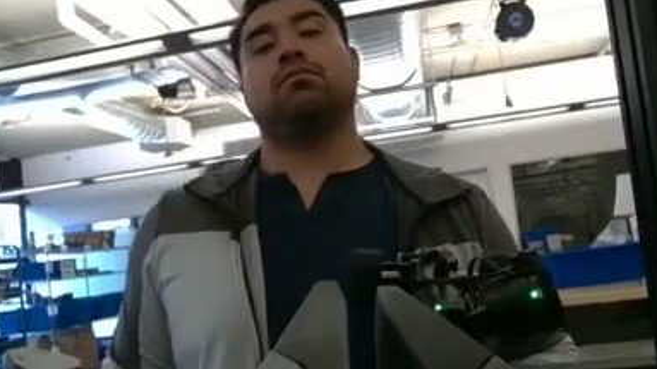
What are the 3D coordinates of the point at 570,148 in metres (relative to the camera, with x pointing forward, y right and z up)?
(4.781, 2.071, 0.305)

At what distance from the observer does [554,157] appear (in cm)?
478.0

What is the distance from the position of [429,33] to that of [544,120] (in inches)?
50.67

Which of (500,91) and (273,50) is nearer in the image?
(273,50)

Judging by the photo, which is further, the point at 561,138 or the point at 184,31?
the point at 561,138

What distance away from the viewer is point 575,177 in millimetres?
4728

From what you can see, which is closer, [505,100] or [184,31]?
[184,31]

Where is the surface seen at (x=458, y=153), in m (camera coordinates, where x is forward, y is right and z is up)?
(4.816, 1.121, 0.262)

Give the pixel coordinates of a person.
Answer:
[290,248]

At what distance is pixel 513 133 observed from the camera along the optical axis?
481.1 cm

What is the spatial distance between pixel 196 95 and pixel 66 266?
2.343 meters

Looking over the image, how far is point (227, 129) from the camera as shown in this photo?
515.6 centimetres

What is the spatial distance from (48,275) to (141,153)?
4.669 feet

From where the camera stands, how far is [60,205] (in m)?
5.167

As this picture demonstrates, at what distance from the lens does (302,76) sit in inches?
28.95

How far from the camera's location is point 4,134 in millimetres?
4944

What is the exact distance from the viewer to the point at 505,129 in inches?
189.26

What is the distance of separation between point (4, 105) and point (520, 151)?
413.5 centimetres
